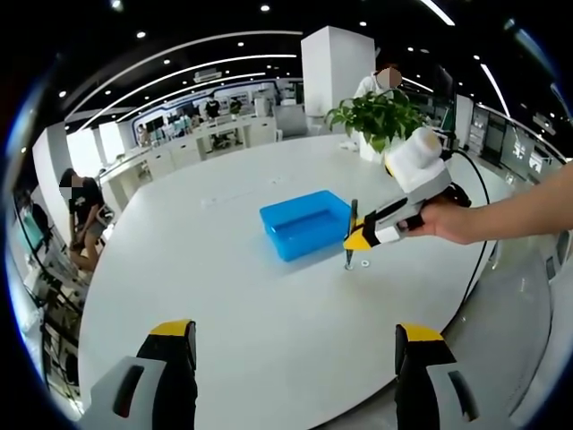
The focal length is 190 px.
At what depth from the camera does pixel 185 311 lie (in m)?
0.27

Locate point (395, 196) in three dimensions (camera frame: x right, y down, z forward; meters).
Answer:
(0.294, -0.103, 0.504)

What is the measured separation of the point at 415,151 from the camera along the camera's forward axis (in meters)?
0.16

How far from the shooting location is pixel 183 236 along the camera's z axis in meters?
0.42

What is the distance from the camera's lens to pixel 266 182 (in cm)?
61.0

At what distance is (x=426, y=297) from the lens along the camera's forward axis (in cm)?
25.3

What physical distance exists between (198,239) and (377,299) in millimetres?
400

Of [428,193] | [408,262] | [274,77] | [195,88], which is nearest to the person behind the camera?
[428,193]

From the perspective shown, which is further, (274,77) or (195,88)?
(274,77)

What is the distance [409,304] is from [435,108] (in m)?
6.68

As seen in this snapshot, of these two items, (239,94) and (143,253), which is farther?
(239,94)

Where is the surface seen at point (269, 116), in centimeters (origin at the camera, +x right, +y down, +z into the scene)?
(-40.7, -174.5, 246.2)

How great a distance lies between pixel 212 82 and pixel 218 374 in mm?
5830

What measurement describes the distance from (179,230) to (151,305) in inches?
9.02

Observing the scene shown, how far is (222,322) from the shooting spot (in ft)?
0.83

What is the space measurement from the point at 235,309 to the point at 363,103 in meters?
0.77

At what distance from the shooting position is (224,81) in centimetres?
369.1

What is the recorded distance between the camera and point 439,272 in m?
0.29

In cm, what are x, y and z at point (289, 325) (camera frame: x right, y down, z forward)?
(-1.0, 13.7, 24.9)

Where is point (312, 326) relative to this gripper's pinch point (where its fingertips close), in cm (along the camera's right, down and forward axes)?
(2.0, 7.8, 13.0)

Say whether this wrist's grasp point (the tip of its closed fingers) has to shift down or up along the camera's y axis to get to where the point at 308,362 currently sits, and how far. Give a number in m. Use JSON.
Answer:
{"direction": "down", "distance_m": 0.114}

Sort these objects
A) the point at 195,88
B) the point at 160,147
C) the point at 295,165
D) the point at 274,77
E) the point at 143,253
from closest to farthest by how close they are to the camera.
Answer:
the point at 143,253
the point at 295,165
the point at 160,147
the point at 195,88
the point at 274,77

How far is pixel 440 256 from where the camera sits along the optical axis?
1.036 ft

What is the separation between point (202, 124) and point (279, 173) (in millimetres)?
4417

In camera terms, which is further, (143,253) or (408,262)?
(143,253)

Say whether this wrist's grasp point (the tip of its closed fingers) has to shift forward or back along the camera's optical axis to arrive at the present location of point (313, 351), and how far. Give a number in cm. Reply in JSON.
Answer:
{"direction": "forward", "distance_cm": 10.1}

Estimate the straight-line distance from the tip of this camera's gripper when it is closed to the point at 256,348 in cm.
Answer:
16.1
